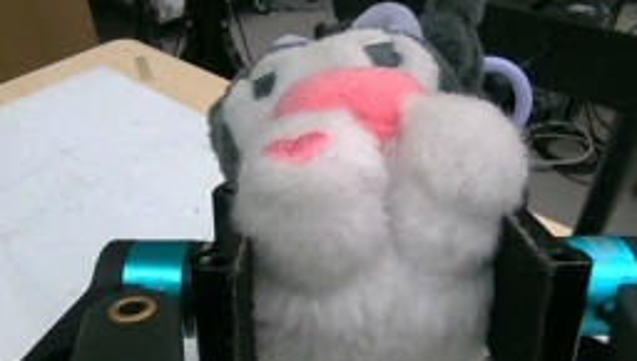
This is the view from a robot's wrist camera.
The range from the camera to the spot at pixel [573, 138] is 157 centimetres.
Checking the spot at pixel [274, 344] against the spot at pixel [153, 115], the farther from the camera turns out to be the spot at pixel [153, 115].
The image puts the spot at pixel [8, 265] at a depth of 36 centimetres.
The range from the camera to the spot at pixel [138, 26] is 137 centimetres.
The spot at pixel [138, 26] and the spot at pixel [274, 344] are 142 centimetres apart.
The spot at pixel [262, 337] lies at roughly 9 centimetres from the camera.
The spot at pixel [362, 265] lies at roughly 8 centimetres from the camera.
